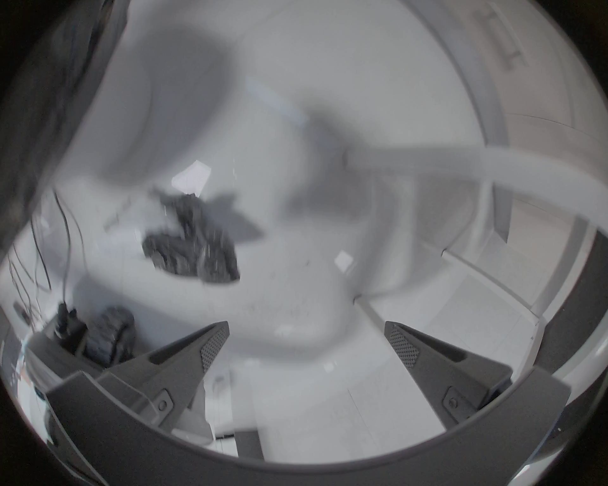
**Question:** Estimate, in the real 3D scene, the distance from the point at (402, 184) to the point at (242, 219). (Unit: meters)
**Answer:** roughly 0.314 meters

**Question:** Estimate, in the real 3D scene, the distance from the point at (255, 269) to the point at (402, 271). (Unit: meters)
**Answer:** roughly 0.395 meters

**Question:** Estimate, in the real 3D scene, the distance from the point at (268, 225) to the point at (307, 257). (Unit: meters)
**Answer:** roughly 0.093 meters

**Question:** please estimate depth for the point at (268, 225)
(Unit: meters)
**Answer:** That's 0.250 meters.

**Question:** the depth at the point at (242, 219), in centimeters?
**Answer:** Depth: 23.3 centimeters.

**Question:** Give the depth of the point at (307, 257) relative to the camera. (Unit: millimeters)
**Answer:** The camera is 298 millimeters from the point at (307, 257).

